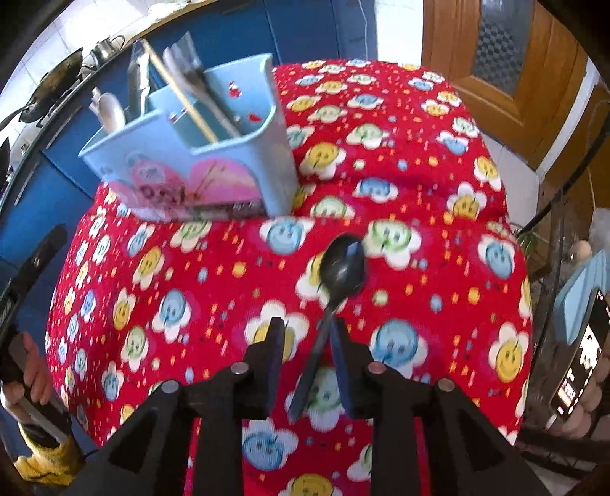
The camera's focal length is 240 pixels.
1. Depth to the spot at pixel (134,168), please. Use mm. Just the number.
132
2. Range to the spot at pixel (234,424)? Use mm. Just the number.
52
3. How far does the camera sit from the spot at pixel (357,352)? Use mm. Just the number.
88
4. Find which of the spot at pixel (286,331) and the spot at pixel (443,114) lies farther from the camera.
spot at pixel (443,114)
